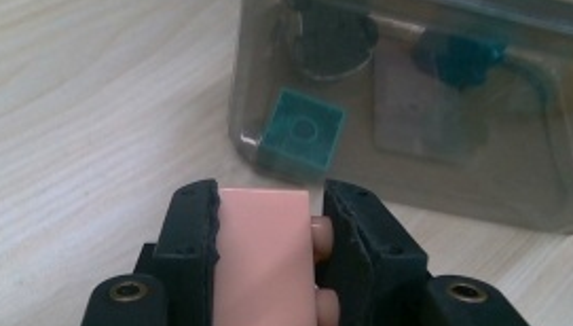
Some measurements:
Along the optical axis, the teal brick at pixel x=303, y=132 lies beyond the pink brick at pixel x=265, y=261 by 121 mm.
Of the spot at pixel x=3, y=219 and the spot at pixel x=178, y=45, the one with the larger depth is the spot at pixel x=178, y=45.
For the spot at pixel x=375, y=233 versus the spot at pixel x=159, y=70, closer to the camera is the spot at pixel x=375, y=233.
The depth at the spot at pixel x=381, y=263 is 75 mm.
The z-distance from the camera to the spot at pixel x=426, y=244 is 229 mm.
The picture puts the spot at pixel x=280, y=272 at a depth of 91 mm.
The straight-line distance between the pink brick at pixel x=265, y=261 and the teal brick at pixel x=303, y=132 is 126 mm.
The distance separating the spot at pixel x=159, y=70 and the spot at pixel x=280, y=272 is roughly 179 mm.
